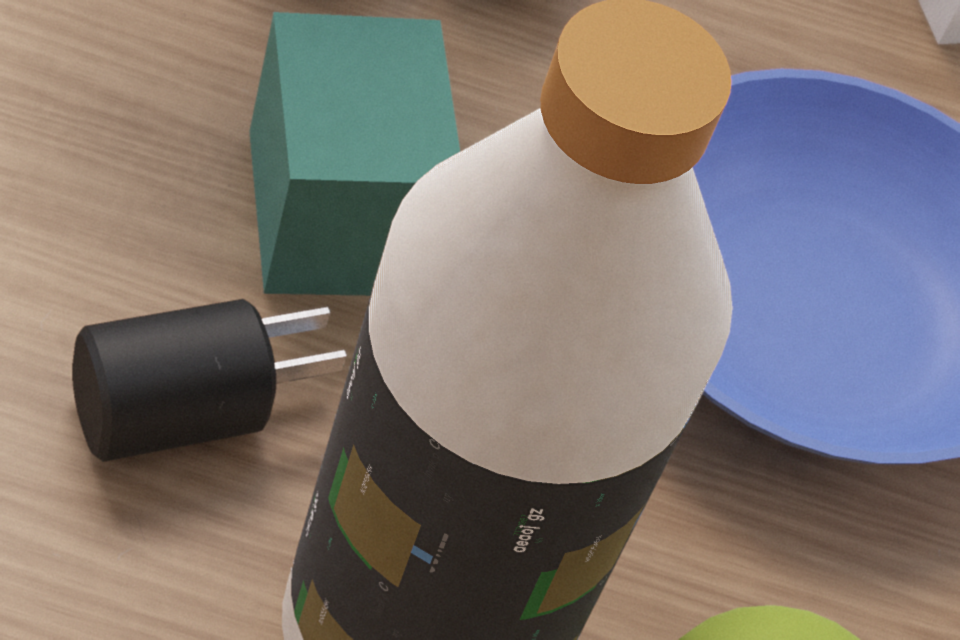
How far back from the lens is the block at [343, 143] (cm)? Digits only.
57.8
I want to know how far the bowl at [838, 265] is from the camera. [cm] Digits only.
64.5
Could you estimate how far the bottle at [527, 354] is from the camera (cm)? Digits only.
42.6
distance from camera to the spot at [369, 157] (cm)? Digits only.
57.7
How far is the charger at [185, 376] from me, looking through this camera (cm)? Digits only.
55.0
